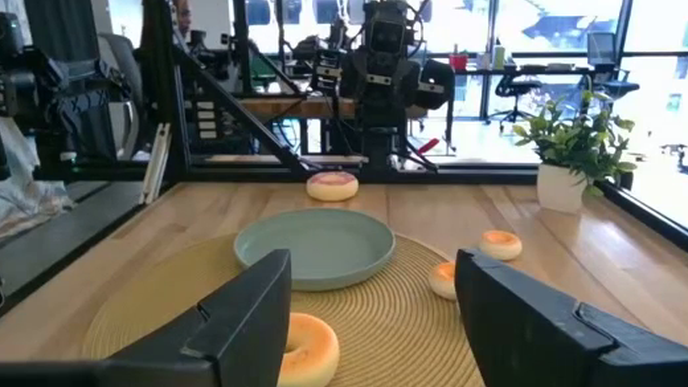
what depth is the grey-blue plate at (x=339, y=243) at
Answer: Approximately 52.4 centimeters.
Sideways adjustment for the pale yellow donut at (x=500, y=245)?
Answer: 16.8 centimeters right.
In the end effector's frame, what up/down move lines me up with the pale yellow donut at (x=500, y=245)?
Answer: 16.4 centimeters down.
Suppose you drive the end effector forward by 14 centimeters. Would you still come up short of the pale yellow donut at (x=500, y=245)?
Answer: Yes.
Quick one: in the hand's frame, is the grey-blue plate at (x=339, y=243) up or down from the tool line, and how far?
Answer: 17.8 centimeters down.
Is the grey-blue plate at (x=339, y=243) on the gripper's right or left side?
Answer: Left.
